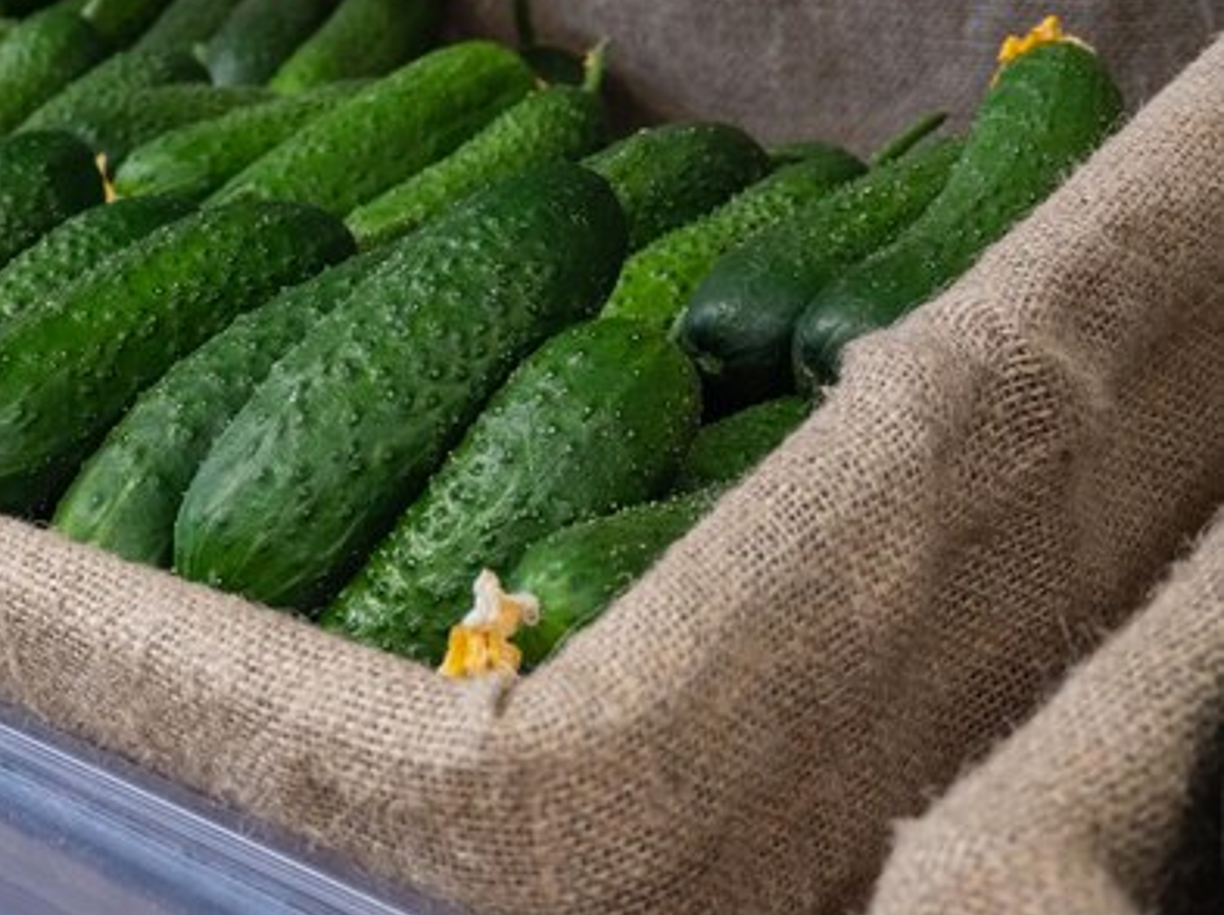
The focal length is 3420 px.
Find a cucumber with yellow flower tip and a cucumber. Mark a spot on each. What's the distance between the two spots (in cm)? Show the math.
Cucumber with yellow flower tip: pixel (976, 191), depth ≈ 85.0 cm
Cucumber: pixel (107, 350), depth ≈ 84.0 cm
Gap across the image ≈ 21.9 cm
Depth gap = 85.0 − 84.0 = 1.0 cm
Total distance = √(gap across the image² + depth gap²) = √(21.9² + 1.0²) = 21.9 cm
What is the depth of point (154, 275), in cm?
86.6
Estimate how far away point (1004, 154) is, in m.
0.858
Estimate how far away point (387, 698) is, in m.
0.659
